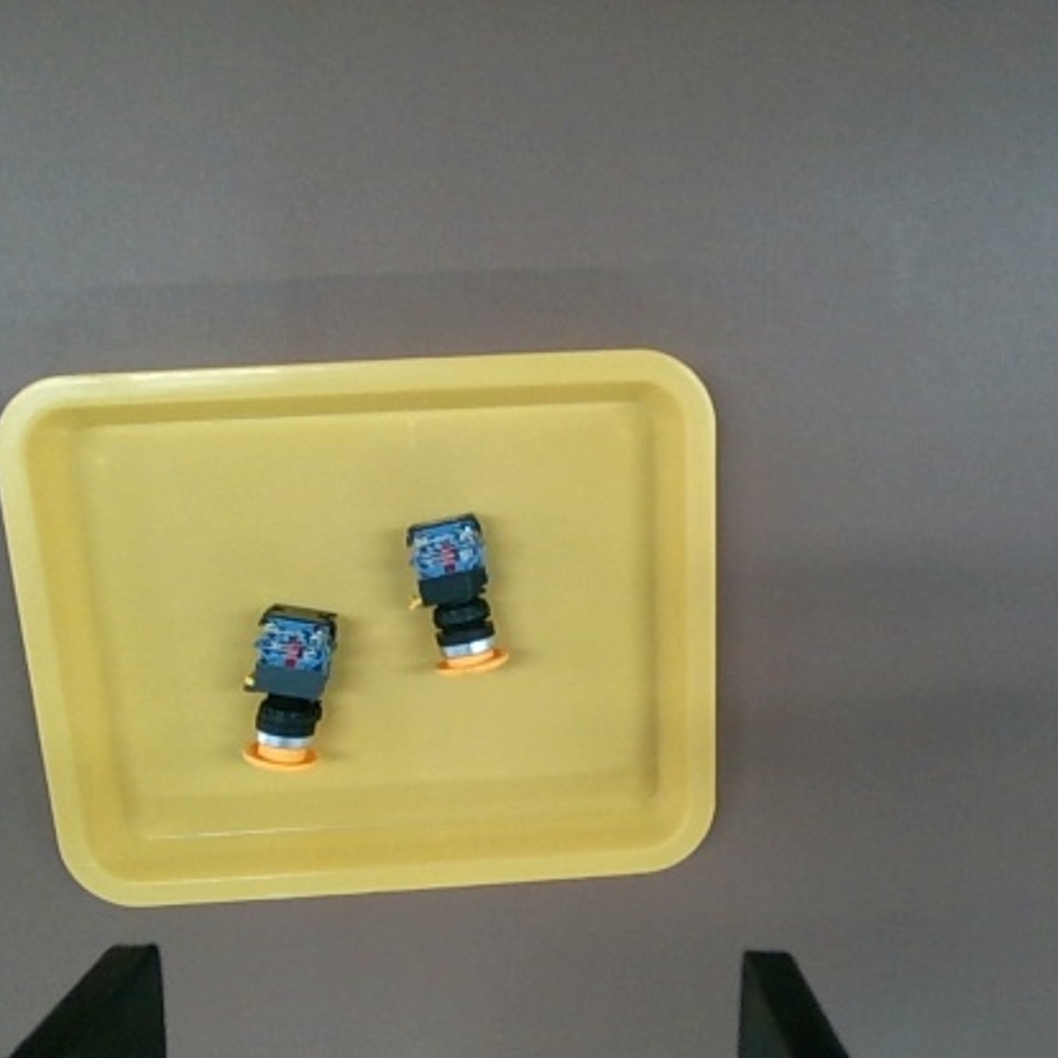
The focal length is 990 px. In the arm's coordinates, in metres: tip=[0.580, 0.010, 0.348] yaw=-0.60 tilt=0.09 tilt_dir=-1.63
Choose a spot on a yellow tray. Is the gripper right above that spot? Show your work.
Yellow tray: at (177, 499)
Where the gripper would land: (467, 614)
Offset right in the image ≈ -0.141 m
Offset up in the image ≈ 0.056 m
Image right, in the arm's axes = (cos(yaw), sin(yaw)) = (cos(-0.60), sin(-0.60)) = (0.825, -0.565)
Image up, in the arm's axes = (-sin(yaw), cos(yaw)) = (0.565, 0.825)
Move = offset right * image right + offset up * image up = -0.141 * (0.825, -0.565) + 0.056 * (0.565, 0.825) = (-0.085, 0.126) m
Target = tip + move = (0.580, 0.010) + (-0.085, 0.126) = (0.495, 0.136) m
Distance to move = sqrt((-0.085)^2 + 0.126^2) = 0.152 m
Lined up (within 0.02 m)? 0.152 >= 0.02, so no
